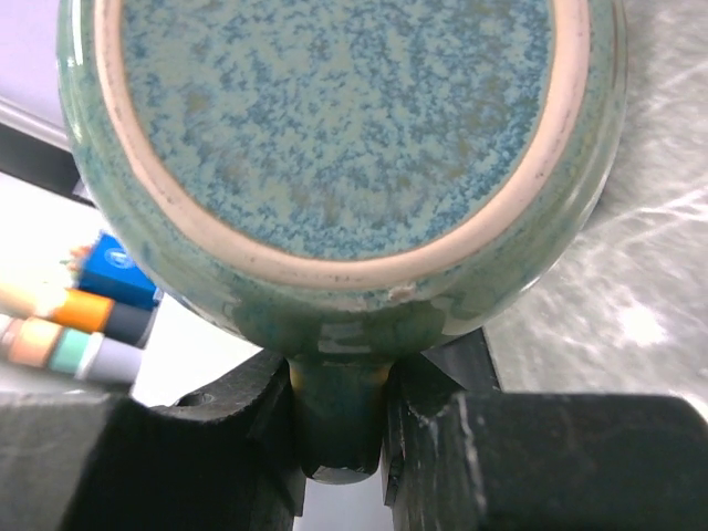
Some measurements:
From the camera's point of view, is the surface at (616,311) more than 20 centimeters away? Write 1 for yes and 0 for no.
1
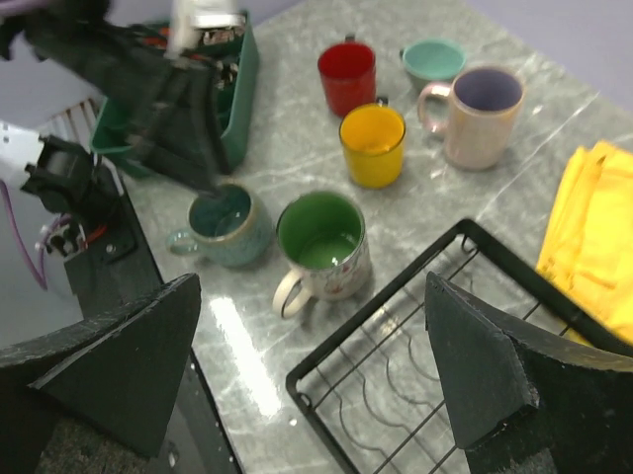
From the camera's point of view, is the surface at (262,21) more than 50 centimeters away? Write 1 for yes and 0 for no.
1
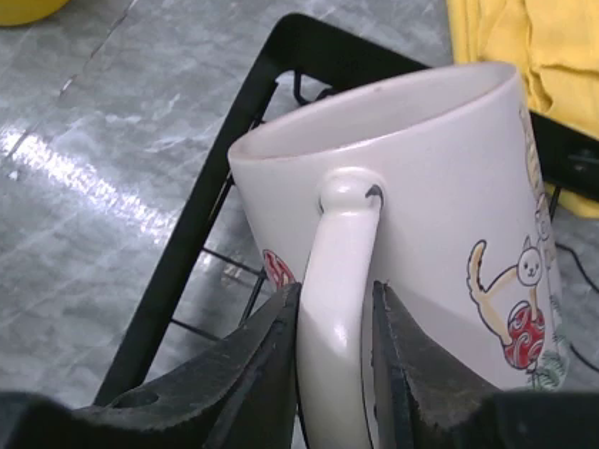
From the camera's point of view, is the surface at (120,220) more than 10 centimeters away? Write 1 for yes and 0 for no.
1
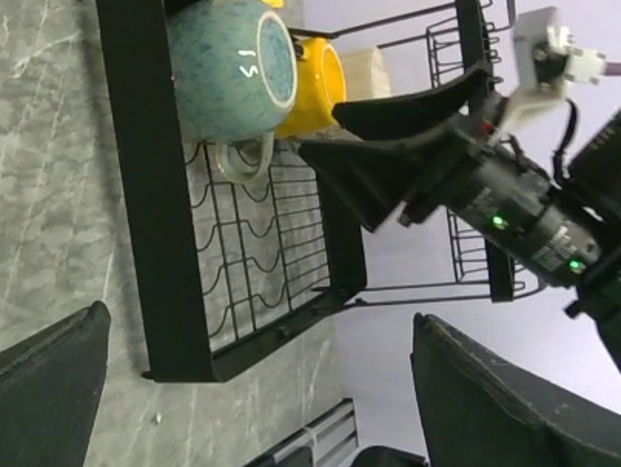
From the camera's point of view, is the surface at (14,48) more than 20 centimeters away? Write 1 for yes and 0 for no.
1
